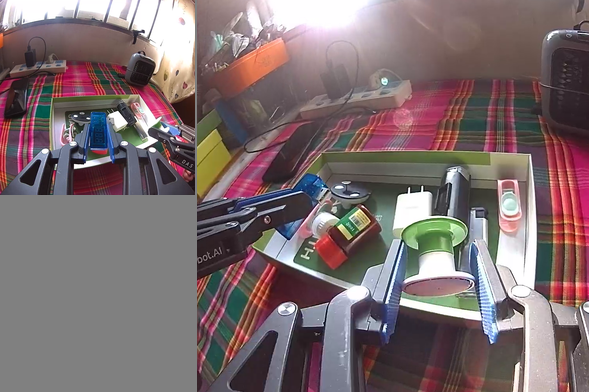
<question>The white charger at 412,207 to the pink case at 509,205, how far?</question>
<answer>3.2 inches</answer>
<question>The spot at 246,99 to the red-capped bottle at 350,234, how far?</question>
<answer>21.7 inches</answer>
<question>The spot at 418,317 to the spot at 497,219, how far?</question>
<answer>4.2 inches</answer>
